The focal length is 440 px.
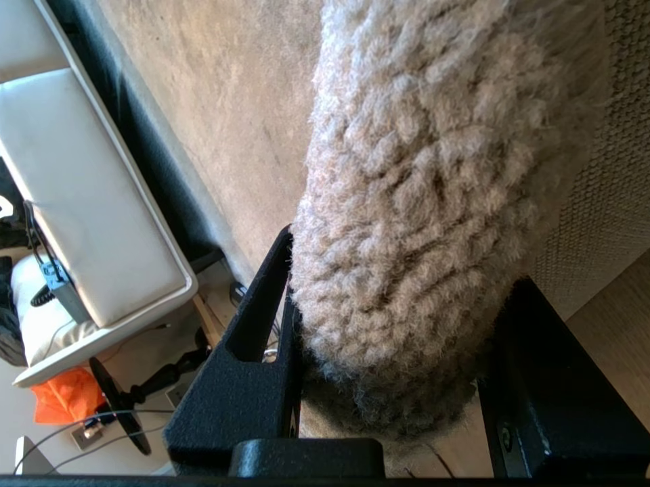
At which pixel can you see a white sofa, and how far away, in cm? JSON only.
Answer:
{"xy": [81, 203], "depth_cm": 132.0}

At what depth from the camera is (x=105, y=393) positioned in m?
1.60

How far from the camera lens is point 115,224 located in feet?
4.43

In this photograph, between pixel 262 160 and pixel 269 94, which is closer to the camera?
pixel 269 94

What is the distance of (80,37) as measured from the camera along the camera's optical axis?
162.6cm

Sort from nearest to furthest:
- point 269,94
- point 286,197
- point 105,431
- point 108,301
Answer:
point 269,94 → point 286,197 → point 108,301 → point 105,431

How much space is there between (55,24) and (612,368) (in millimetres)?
1690

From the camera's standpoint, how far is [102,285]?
4.253 feet

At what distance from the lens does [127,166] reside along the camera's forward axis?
4.579ft

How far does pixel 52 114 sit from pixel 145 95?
0.878 ft

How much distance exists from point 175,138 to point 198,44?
50.7 centimetres

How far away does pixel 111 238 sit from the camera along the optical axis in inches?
52.66

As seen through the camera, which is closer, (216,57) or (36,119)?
(216,57)

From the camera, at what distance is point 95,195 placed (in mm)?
1345

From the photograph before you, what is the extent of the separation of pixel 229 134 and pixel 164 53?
0.28 meters

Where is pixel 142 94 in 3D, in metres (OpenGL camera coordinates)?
(-0.566, 0.464, -1.395)

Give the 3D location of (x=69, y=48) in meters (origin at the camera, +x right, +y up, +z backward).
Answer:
(-0.790, 0.605, -1.399)

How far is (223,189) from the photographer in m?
1.19
